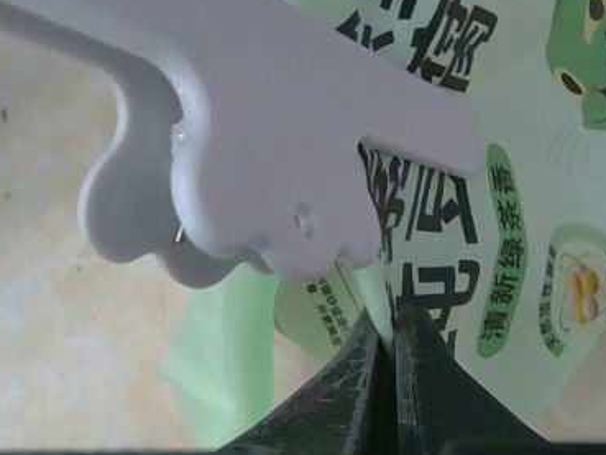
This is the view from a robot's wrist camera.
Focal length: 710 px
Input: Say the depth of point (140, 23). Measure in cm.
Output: 8.5 cm.
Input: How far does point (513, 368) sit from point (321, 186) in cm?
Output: 10.0 cm.
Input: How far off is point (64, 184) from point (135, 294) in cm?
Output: 6.5 cm.
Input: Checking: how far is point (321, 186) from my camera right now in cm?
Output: 11.2 cm.
